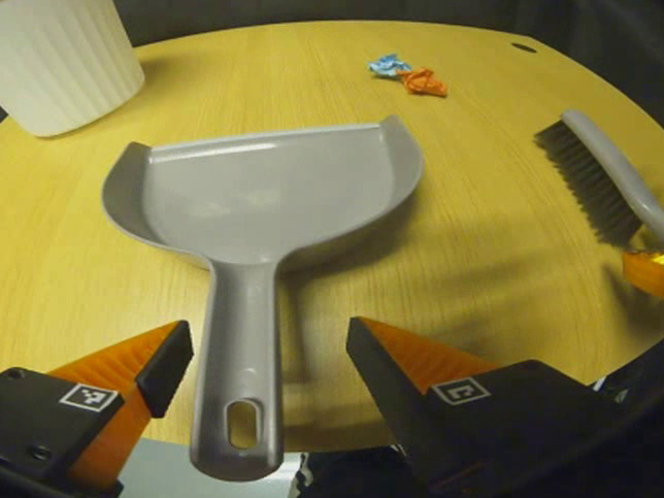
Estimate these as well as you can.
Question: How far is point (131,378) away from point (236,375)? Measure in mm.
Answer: 51

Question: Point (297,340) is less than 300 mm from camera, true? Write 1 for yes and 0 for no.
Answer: 1

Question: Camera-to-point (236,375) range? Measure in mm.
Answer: 128

